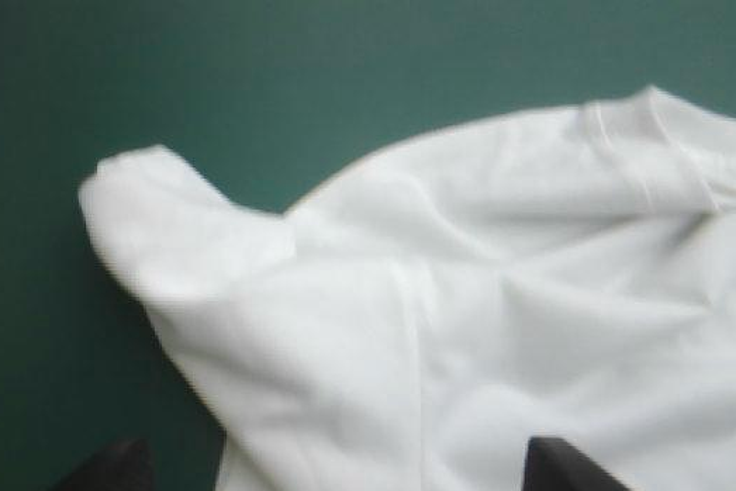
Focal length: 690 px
In which direction and by how much should the end effector translate sideways to align with the T-shirt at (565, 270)? -> Right by 3.5 inches.
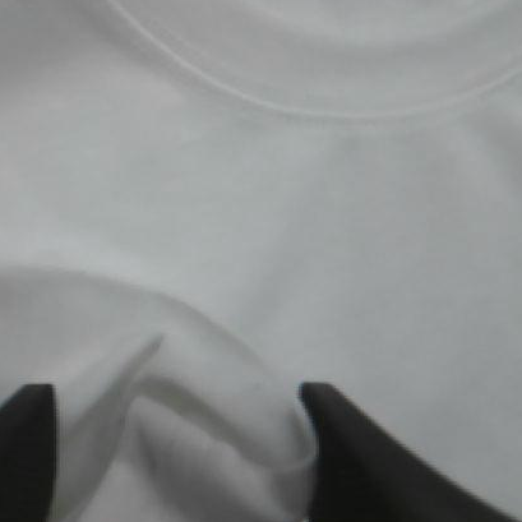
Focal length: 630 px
In which direction and by how much should the end effector translate sideways to align with the T-shirt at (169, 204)? -> Left by 0.1 inches.
